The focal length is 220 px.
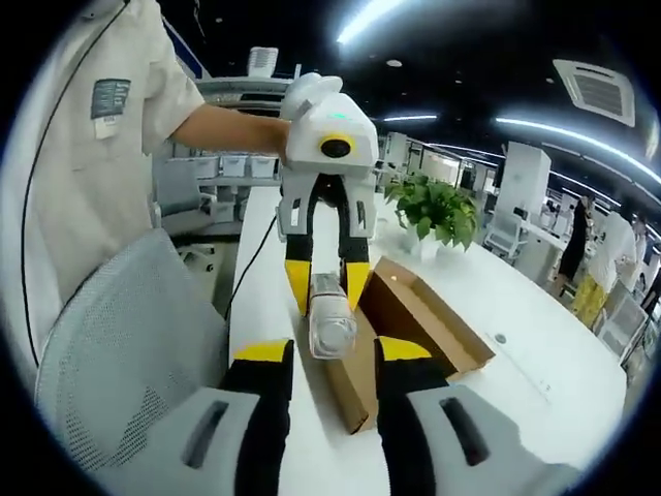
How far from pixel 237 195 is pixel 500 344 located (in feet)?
9.511

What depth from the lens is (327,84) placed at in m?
0.142

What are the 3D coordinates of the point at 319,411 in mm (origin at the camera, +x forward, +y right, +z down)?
(249, -17, 244)

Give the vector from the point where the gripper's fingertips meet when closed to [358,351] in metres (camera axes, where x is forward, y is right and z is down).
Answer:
(0.238, 0.040, 0.143)

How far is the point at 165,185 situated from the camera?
153.3 centimetres

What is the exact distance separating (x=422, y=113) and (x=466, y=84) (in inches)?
90.77

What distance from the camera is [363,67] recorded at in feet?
9.139

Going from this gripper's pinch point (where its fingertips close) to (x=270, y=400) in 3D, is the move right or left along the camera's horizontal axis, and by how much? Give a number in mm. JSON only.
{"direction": "left", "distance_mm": 32}

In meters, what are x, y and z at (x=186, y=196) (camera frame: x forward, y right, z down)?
(1.709, -1.380, -0.455)

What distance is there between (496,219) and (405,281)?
9.117 ft

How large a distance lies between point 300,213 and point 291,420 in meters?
0.280

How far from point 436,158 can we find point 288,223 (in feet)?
22.137

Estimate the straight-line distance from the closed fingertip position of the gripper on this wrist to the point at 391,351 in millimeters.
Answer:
44

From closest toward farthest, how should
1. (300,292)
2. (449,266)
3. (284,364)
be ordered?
(284,364) < (300,292) < (449,266)

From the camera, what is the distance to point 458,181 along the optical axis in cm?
534.7

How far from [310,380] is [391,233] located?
31.68 inches

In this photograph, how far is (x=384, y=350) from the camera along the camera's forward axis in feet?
0.292

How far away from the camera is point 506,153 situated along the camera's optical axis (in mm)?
3924

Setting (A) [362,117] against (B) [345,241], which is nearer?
(A) [362,117]

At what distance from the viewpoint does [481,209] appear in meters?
4.468

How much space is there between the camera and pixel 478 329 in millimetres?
431

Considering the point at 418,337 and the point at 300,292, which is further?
the point at 418,337

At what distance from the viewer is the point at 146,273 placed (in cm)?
20.5

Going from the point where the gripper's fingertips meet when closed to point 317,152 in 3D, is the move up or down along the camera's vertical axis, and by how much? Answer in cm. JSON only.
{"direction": "up", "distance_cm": 12.7}

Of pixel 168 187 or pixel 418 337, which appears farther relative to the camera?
pixel 168 187

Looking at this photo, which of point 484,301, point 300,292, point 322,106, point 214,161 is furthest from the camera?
point 214,161

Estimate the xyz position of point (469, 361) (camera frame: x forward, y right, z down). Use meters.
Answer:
(0.322, 0.275, 0.232)
